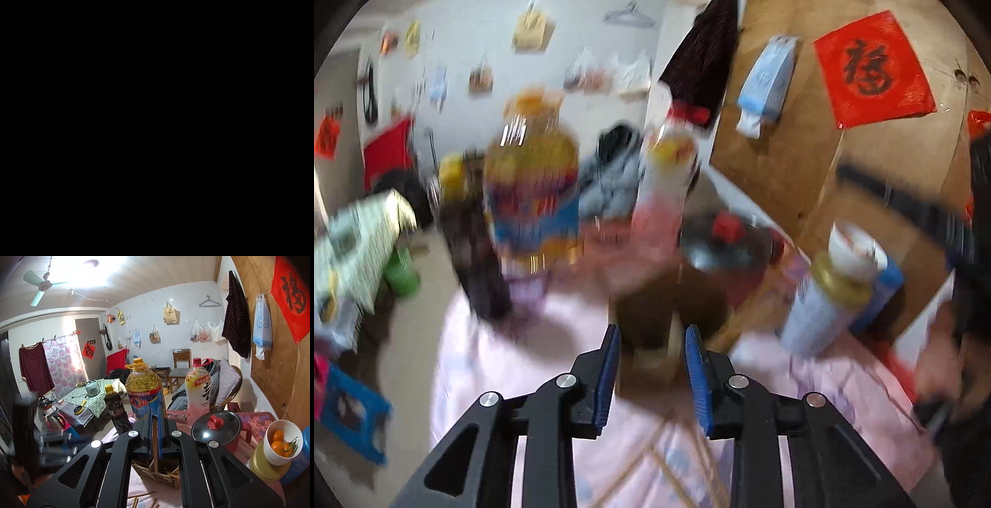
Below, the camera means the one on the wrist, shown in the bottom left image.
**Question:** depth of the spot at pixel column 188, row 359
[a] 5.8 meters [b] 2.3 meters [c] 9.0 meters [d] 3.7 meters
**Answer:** b

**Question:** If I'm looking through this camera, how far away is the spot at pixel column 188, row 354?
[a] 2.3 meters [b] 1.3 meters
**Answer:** a

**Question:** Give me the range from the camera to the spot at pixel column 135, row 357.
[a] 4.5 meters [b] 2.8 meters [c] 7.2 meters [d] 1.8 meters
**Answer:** b

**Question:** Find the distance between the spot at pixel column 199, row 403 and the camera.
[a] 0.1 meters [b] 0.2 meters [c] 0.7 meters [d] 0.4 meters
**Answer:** d

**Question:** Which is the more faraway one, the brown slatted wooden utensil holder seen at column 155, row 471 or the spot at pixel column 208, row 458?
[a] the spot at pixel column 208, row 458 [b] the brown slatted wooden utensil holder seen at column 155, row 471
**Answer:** b

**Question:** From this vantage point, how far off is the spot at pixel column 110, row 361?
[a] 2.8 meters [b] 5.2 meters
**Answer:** a

